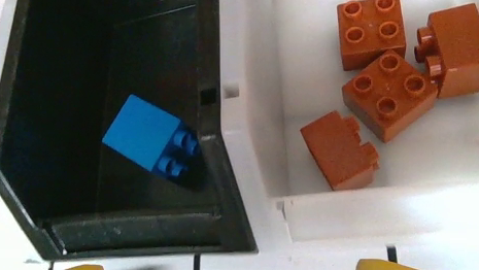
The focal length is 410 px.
Moving the orange-brown brick @ (371, 29) away from the photo's centre by pulling: which side is the puller on, left or right? right
Mirror this picture across its horizontal midline: is the blue lego @ (151, 137) now right or left of centre? left
Suppose a toss meant for the blue lego @ (151, 137) hit the orange brick @ (346, 161) instead. Did it go wide to the left or right of the target, as seen by the camera? right
If you convert top-origin pixel y to y-up coordinates using y' = height - y, which has the smaller y', the orange-brown brick @ (371, 29) or the blue lego @ (151, 137)? the blue lego
